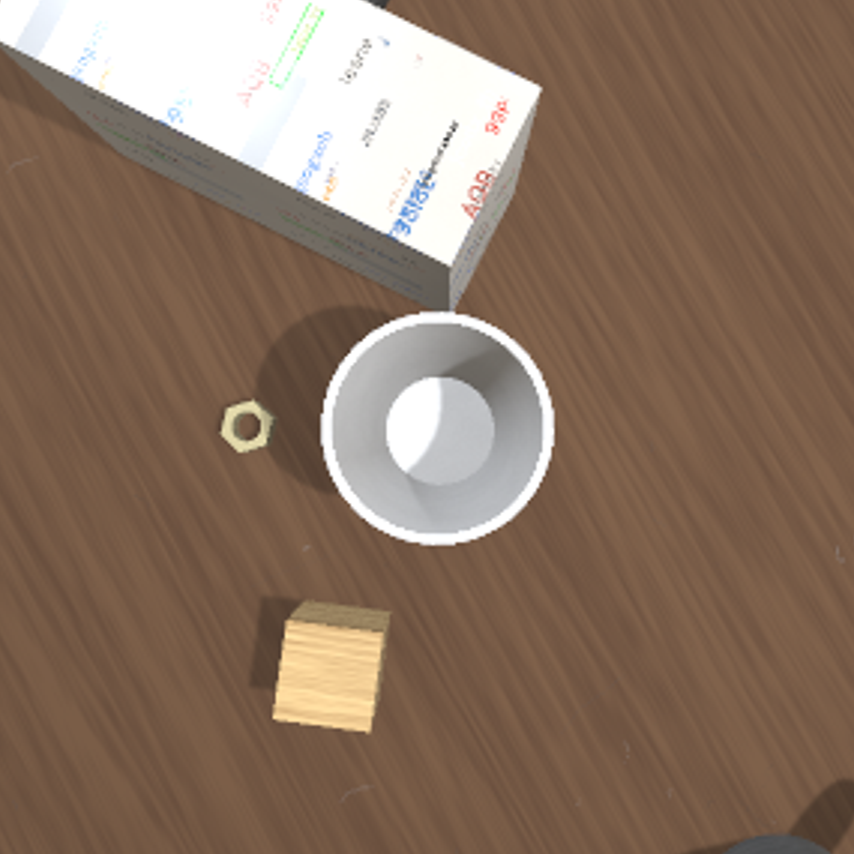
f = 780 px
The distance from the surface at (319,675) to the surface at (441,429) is 11 centimetres.
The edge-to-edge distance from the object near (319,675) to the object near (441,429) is 5 centimetres.
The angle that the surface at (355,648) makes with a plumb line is 90°.
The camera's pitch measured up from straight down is 2°.
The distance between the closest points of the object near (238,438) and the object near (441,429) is 4 centimetres.
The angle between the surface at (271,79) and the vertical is 90°.
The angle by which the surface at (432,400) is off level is 0°.
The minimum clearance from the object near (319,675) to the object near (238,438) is 7 centimetres.
